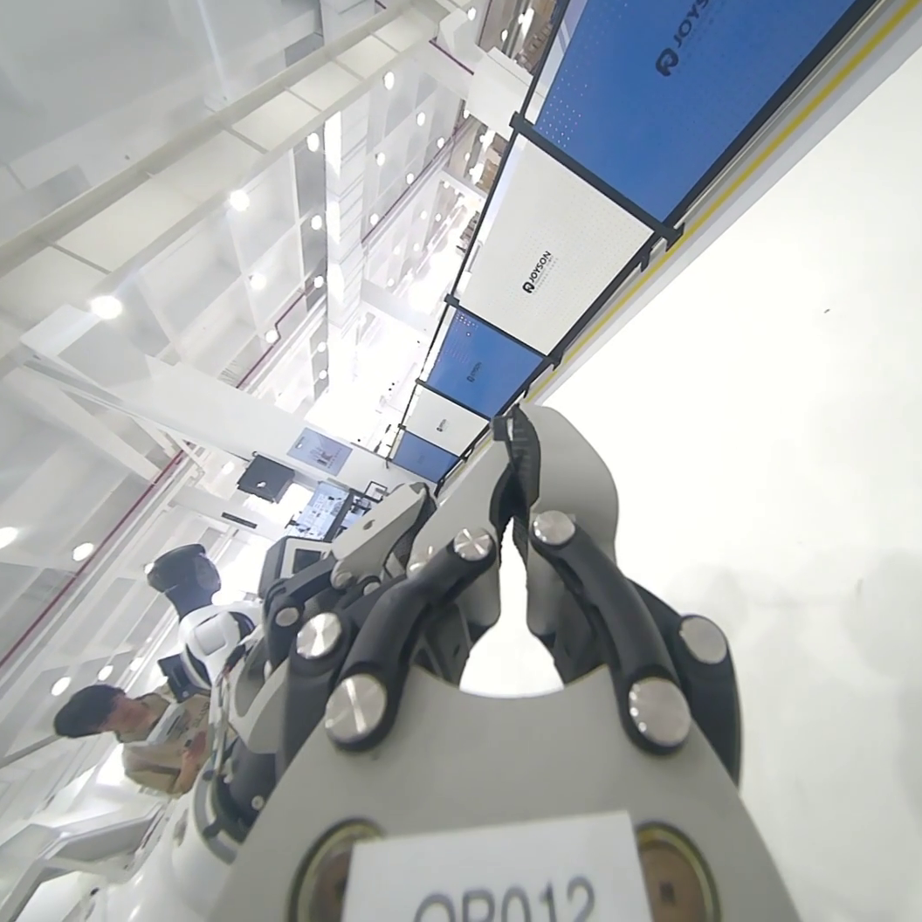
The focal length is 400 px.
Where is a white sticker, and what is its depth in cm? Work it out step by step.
Pixel: (490, 859)
Endpoints: (349, 866), (640, 866)
Apparent size = 640 - 349 = 291 px
Real size ≈ 3.5 cm
Distance = focal length × real size / apparent size = 400 × 3.5 / 291 = 4.8 cm
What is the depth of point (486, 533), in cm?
9.1
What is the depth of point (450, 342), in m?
3.424
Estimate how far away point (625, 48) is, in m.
1.712
